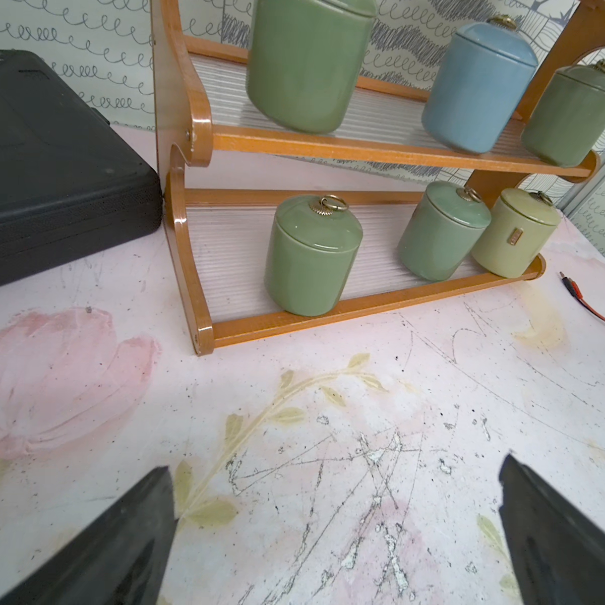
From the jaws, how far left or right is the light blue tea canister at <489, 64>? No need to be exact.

118 millimeters right

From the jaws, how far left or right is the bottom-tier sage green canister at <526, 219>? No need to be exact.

226 millimeters right

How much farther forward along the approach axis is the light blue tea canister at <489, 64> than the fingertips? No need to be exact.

252 millimeters

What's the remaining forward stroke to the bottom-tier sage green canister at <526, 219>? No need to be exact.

343 millimeters

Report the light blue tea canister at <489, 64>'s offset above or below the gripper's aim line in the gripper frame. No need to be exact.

119 millimeters up

